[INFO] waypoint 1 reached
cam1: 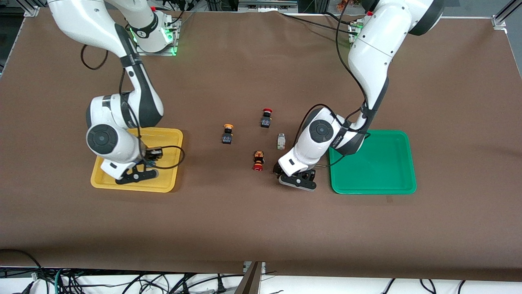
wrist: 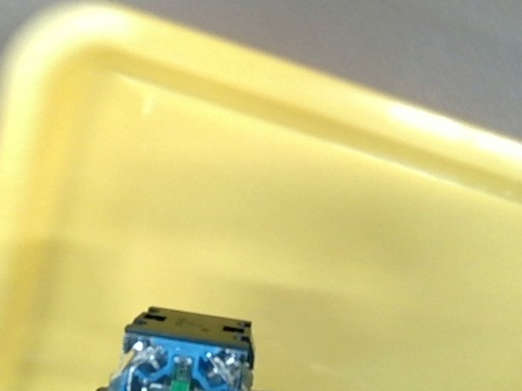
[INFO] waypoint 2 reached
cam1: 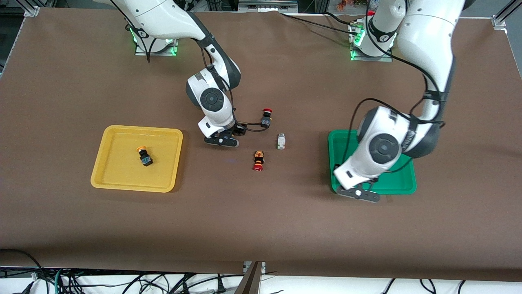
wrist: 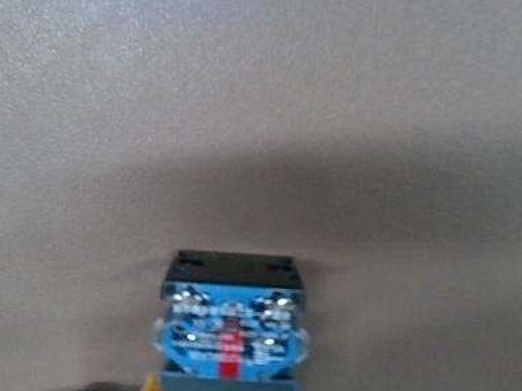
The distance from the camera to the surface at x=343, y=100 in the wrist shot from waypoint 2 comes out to 0.141 m.
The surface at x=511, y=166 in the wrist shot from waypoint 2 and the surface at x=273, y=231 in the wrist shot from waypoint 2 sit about 0.067 m from each other.
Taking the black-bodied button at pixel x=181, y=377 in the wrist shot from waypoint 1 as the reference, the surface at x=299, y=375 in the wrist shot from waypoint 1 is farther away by 0.129 m.
